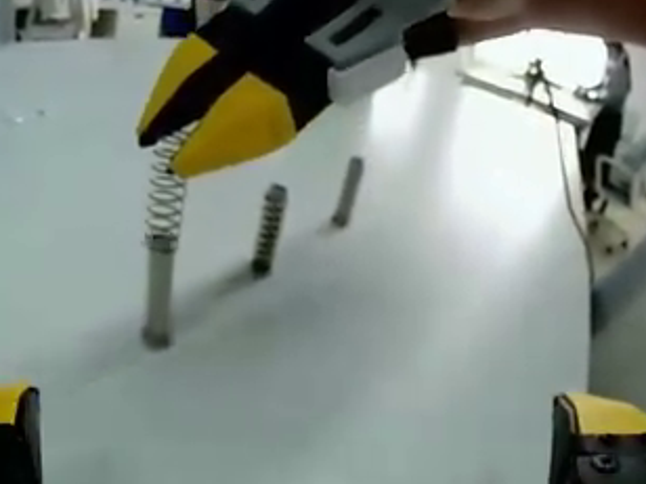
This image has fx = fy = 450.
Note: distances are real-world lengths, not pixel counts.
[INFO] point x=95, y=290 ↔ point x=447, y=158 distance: 55 centimetres
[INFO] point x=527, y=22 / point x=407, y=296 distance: 19 centimetres
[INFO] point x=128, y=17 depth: 260 centimetres
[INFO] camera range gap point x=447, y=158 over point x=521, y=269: 28 centimetres
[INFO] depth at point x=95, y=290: 23 centimetres
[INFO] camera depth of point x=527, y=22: 20 centimetres
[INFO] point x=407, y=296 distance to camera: 30 centimetres
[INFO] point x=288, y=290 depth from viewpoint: 27 centimetres
